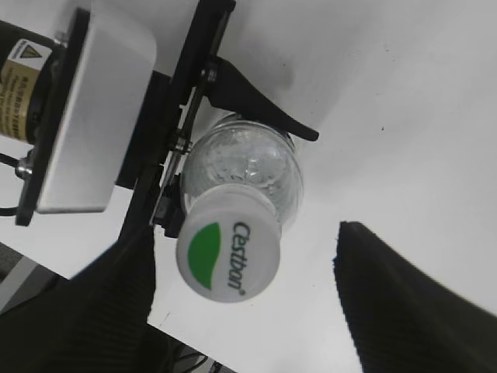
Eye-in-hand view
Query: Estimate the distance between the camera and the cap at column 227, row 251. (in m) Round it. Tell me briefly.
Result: 0.11 metres.
